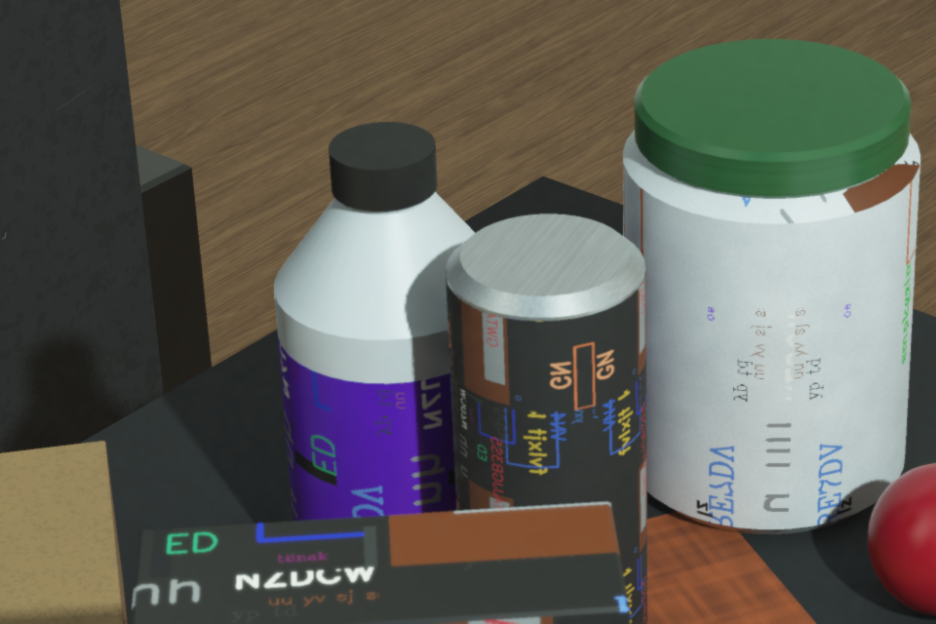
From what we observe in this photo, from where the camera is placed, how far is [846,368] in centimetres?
79.6

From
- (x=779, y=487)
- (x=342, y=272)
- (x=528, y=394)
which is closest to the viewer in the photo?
(x=528, y=394)

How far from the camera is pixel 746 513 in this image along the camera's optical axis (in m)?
0.82

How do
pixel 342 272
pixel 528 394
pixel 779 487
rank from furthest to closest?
pixel 779 487 → pixel 342 272 → pixel 528 394

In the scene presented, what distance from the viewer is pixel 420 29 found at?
339.6 centimetres

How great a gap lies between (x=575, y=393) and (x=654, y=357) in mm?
113

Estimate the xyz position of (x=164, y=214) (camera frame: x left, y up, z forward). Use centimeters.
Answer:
(24.2, 7.8, 214.4)

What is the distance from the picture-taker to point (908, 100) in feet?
2.59

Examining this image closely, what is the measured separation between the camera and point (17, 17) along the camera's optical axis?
45.37 inches

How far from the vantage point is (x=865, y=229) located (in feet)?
2.54

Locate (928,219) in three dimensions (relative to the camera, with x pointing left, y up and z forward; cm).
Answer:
(-49.9, 10.0, 291.2)

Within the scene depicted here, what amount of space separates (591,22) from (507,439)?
2716 mm

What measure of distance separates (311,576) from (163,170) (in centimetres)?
164.3

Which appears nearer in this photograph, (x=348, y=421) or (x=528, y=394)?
(x=528, y=394)

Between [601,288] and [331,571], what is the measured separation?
0.19 metres

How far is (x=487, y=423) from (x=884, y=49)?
2653 mm

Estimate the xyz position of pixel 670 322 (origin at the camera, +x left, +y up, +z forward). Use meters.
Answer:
(-0.060, -0.003, 0.798)

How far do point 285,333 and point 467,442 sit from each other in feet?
0.24

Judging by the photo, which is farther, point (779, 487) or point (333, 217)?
point (779, 487)

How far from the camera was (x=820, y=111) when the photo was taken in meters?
0.78

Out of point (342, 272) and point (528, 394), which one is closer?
point (528, 394)

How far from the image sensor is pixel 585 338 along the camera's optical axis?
69.5 cm

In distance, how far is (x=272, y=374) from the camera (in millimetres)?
921
